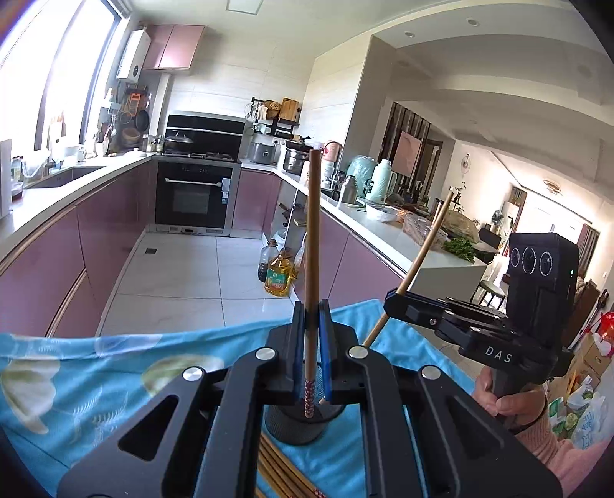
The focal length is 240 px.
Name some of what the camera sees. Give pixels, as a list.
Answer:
- blue cloth [96,379]
- black mesh cup [296,427]
- wooden chopstick [312,244]

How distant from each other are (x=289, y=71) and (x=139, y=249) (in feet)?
8.19

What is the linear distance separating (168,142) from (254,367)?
249.0 centimetres

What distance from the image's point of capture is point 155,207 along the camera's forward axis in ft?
6.30

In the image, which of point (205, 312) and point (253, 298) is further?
point (253, 298)

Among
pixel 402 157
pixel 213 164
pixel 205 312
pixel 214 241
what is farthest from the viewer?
pixel 402 157

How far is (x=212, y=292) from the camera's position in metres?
1.54

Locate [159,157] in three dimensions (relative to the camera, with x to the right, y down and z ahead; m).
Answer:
(-1.367, -0.823, 1.726)

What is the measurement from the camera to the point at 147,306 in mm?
1205

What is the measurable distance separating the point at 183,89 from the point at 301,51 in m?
1.41

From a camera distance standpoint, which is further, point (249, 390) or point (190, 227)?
point (190, 227)

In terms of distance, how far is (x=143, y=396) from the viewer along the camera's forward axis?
0.23 m

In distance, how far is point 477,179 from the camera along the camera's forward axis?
3793 millimetres

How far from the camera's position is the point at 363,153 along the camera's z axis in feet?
5.73

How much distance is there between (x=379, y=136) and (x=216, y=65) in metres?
2.40

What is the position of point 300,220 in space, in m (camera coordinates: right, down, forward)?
(-0.065, -0.190, 1.689)

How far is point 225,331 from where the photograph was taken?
39.8 cm

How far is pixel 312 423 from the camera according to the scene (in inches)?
8.05
